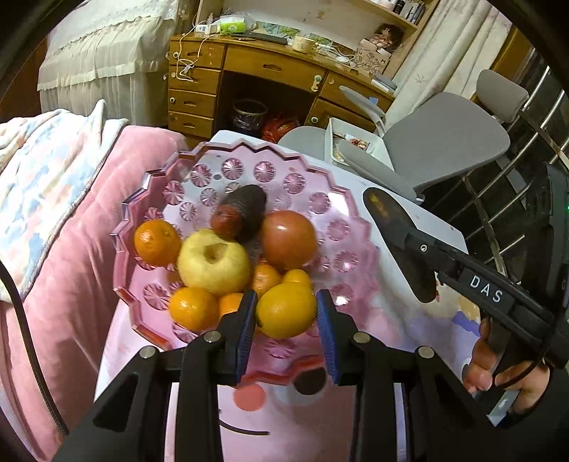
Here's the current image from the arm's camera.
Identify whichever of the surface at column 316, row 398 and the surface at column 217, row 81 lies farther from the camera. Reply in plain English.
Between the surface at column 316, row 398 and the surface at column 217, row 81, the more distant from the lens is the surface at column 217, row 81.
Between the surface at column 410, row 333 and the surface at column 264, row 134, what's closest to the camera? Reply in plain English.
Of the surface at column 410, row 333 and the surface at column 264, row 134, the camera is closer to the surface at column 410, row 333.
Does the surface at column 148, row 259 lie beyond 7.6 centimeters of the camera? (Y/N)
Y
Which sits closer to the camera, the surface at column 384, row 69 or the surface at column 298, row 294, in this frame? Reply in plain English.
In the comparison between the surface at column 384, row 69 and the surface at column 298, row 294, the closer to the camera is the surface at column 298, row 294.
